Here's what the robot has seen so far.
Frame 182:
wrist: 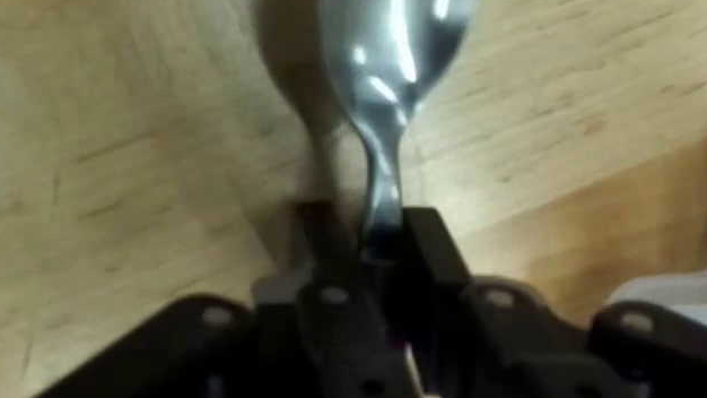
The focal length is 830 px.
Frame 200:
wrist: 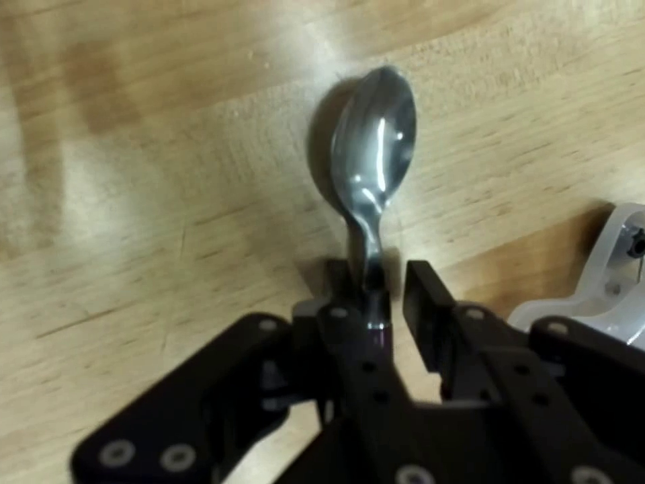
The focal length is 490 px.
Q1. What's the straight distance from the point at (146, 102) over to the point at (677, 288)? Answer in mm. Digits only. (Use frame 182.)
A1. 119

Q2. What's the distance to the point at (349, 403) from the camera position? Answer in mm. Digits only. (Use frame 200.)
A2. 89

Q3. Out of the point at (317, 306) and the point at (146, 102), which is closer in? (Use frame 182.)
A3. point at (317, 306)

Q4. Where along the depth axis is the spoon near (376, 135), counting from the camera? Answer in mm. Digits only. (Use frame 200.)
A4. 148

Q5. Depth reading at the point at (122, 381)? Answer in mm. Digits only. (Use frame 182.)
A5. 103

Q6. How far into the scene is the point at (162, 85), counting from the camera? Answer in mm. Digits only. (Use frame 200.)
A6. 142

